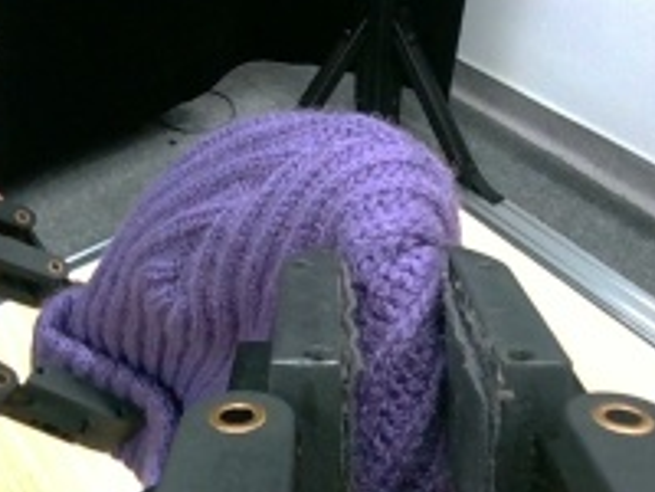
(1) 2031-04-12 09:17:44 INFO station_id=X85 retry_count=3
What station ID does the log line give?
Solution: The station ID in the log line is X85.
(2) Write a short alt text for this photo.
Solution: Black robot grippers hold a purple ribbed knit item above a pale tabletop.
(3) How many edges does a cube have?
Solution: Twelve edges
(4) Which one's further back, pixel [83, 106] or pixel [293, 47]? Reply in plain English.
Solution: Probably pixel [293, 47].
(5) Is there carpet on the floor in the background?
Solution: Yes, the floor in the background is covered with grey carpet.
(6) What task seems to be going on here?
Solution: A robot seems to be handling a piece of knitwear, perhaps to move, fold or open it.
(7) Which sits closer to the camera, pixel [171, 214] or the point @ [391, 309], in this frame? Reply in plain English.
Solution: The point @ [391, 309], it seems.
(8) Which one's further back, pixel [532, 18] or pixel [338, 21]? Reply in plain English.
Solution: Pixel [338, 21].
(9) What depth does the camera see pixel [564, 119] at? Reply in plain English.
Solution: Approximately 161cm.
